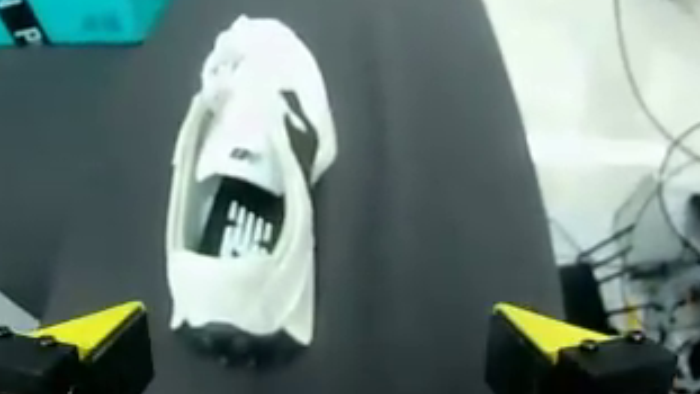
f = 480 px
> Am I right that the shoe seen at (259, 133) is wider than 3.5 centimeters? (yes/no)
yes
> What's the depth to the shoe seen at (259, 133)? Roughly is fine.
About 0.31 meters from the camera.
